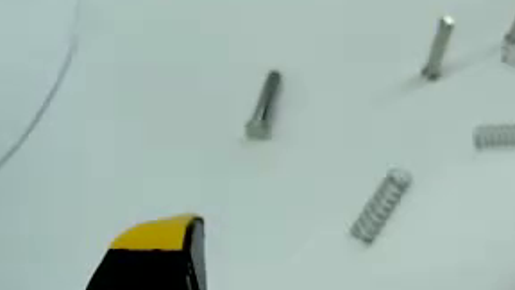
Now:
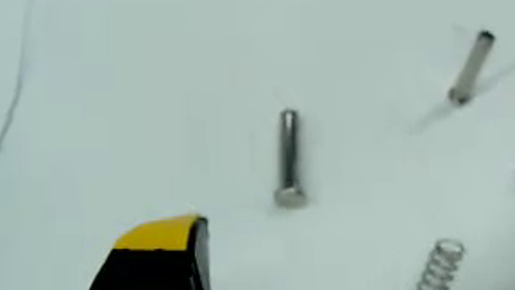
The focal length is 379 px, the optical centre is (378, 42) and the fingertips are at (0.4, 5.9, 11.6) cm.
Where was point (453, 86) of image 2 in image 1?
[425, 66]
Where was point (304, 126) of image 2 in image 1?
[284, 84]
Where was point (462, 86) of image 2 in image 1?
[432, 65]
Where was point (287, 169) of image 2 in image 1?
[262, 112]
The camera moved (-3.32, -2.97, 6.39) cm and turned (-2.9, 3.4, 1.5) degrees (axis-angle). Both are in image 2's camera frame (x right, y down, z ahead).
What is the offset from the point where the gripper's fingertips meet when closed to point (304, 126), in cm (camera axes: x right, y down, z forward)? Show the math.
Same point in image 1: (284, 84)
Lens distortion: small
Without the rotation = (284, 84) rotated by (2.9, -3.4, -1.5) degrees = (261, 68)
Disparity in y = 68 - 126 = -58 px
Pixels from centre = 68 - 42 = 26 px
Depth = (focal length * move down - pixels from centre * move ahead) / disparity = (379 * (-2.97) - 26 * 6.39) / (-58) = (-1125.63 - 166.14) / (-58) = -1291.77 / (-58) = 22.3 cm
Right of the camera: about -4.5 cm
Down from the camera: about 5.1 cm
Offset = (right, down, depth) - fingertips = (-4.5, 5.1, 22.3) - (0.4, 5.9, 11.6) = (-4.9, -0.8, 10.7) cm
Would closing now pinch that exact spot? no
